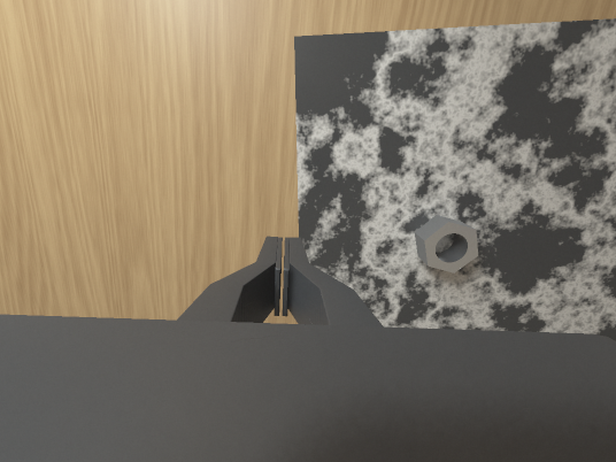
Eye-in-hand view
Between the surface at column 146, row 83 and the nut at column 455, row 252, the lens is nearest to the surface at column 146, row 83.
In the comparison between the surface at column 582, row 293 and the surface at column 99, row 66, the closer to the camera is the surface at column 99, row 66.
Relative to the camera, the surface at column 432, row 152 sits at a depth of 8.8 inches.
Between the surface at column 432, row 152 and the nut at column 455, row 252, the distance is 3.3 inches.
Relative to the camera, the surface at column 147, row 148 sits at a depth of 8.5 inches.
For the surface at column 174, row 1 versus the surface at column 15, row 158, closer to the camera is the surface at column 174, row 1.
